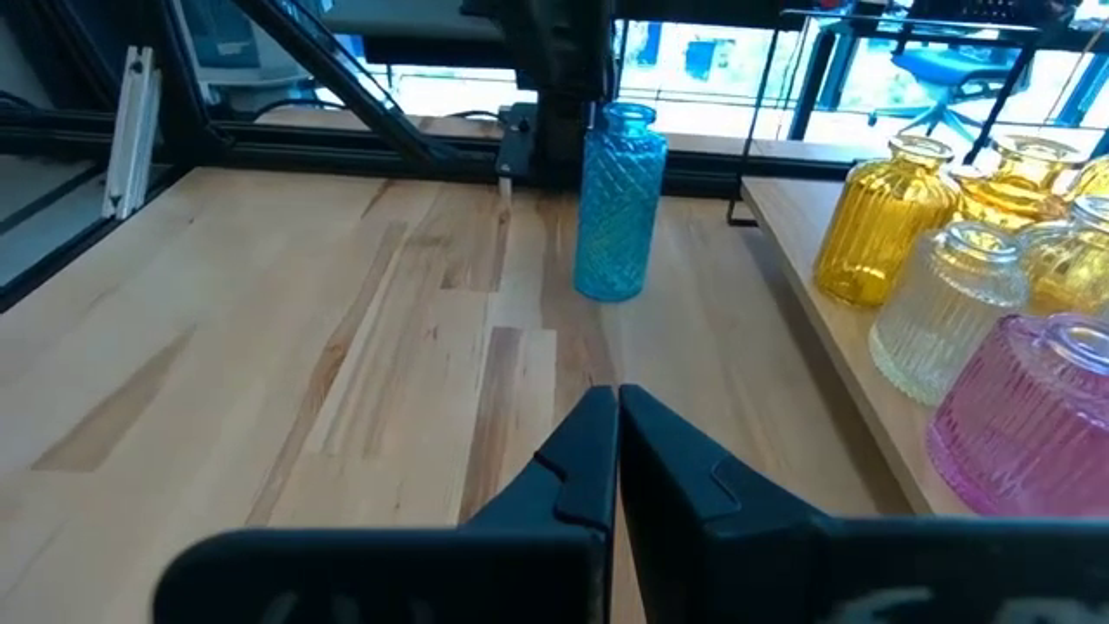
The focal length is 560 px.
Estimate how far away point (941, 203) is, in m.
0.310
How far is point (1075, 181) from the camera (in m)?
0.311
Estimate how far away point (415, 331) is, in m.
0.376
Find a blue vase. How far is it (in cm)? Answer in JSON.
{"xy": [626, 148], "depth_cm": 35.2}
